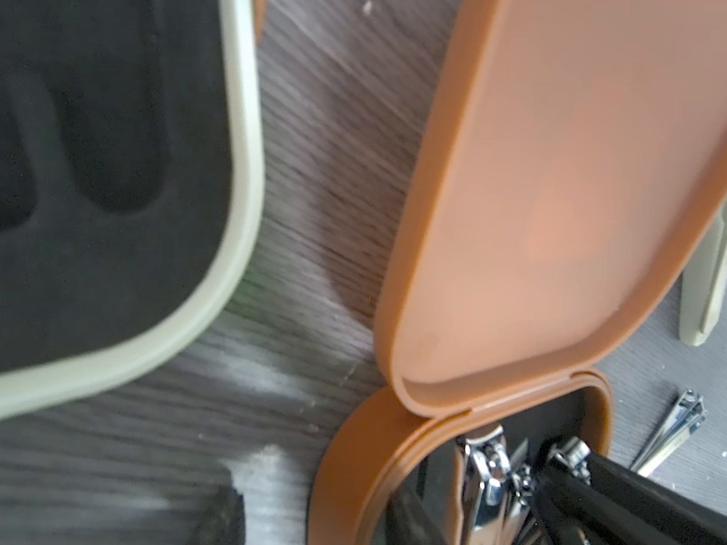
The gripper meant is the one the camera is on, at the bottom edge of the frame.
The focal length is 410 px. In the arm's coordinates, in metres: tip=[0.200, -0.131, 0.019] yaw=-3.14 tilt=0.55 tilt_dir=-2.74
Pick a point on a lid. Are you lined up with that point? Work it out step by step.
Lid: at (631, 51)
Where the gripper would land: (286, 489)
Error right in the picture: about 0.053 m
Error up in the picture: about 0.092 m
Picture right, in the arm's axes = (cos(yaw), sin(yaw)) = (cos(-3.14), sin(-3.14)) = (-1.000, -0.002)
Picture up, in the arm's axes = (-sin(yaw), cos(yaw)) = (0.002, -1.000)
Move = error right * picture right + error up * picture up = 0.053 * (-1.000, -0.002) + 0.092 * (0.002, -1.000) = (-0.053, -0.092) m
New position = tip + move = (0.200, -0.131) + (-0.053, -0.092) = (0.147, -0.223) m
Length of the move = sqrt((-0.053)^2 + (-0.092)^2) = 0.106 m
Lined up (within 0.02 m)? 0.106 >= 0.02, so no
